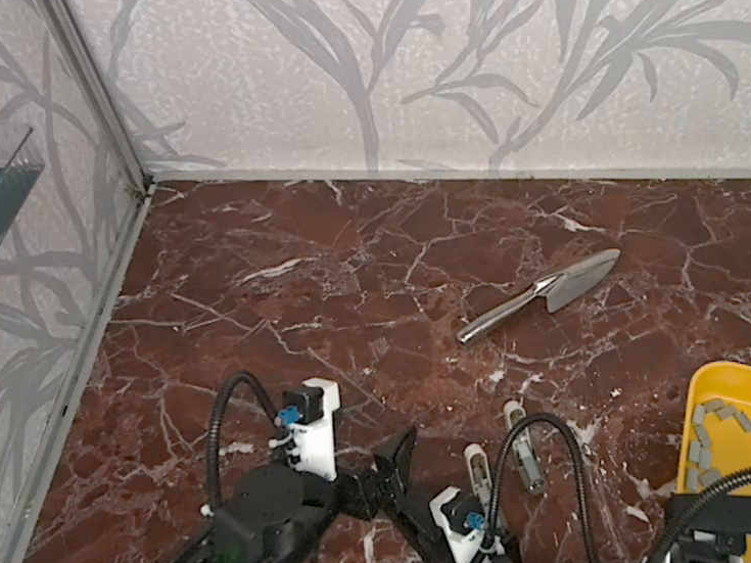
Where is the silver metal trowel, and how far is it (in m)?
(560, 287), 1.081 m
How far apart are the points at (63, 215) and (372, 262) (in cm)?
44.2
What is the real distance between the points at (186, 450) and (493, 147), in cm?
64.9
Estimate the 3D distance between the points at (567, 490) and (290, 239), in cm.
55.3
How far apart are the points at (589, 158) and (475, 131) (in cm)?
19.9
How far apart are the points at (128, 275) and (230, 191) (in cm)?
20.9
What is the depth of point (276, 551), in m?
0.633
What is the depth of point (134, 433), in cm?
95.3
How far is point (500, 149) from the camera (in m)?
1.246
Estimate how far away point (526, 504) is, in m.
0.896
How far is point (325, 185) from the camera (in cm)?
122.9
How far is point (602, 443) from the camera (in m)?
0.946
